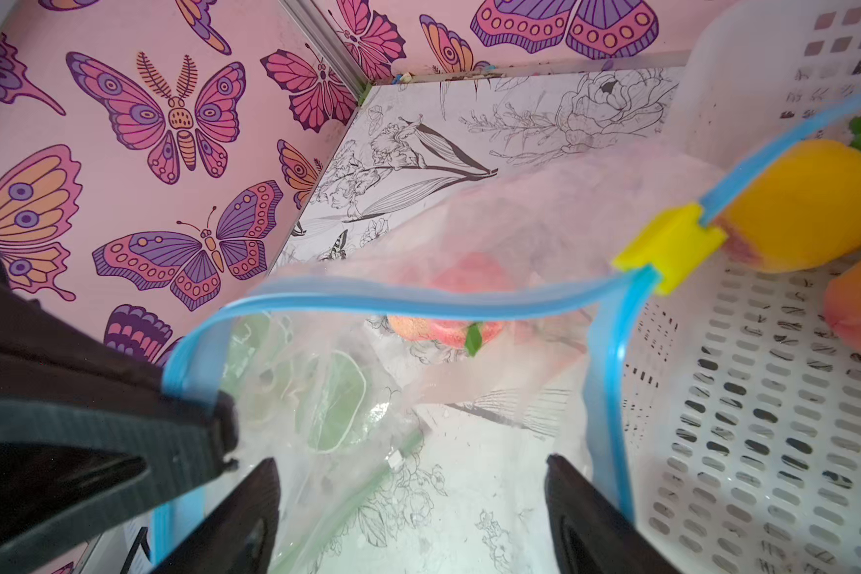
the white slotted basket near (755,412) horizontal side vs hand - Right
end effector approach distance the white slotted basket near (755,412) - 95mm
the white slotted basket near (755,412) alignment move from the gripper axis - Right 217mm, down 71mm
